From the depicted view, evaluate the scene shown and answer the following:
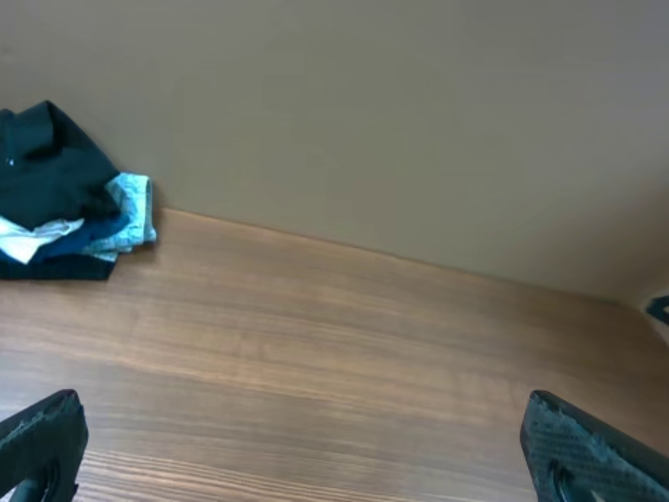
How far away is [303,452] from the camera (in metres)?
0.601

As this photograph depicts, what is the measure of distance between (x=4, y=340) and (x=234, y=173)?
455mm

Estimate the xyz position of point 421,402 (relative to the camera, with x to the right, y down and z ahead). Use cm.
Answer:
(13.7, 23.9, 72.4)

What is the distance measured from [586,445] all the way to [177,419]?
595 millimetres

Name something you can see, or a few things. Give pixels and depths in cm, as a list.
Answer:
- plain wall [418, 112]: 76.3 cm

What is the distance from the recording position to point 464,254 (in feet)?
3.263

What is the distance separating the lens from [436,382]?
76.3 cm

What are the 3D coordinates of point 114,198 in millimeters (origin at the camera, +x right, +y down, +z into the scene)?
(-381, -91, 762)

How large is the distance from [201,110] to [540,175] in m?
0.619

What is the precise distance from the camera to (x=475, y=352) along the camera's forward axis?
84.6cm

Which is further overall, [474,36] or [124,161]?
[124,161]

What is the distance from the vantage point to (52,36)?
0.669 m

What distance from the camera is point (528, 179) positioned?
2.823 feet

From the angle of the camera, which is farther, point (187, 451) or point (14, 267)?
point (14, 267)

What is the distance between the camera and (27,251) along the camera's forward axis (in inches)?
24.96

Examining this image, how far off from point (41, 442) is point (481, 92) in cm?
78.1

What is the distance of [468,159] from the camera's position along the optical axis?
0.829 m

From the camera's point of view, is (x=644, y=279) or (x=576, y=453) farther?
(x=644, y=279)
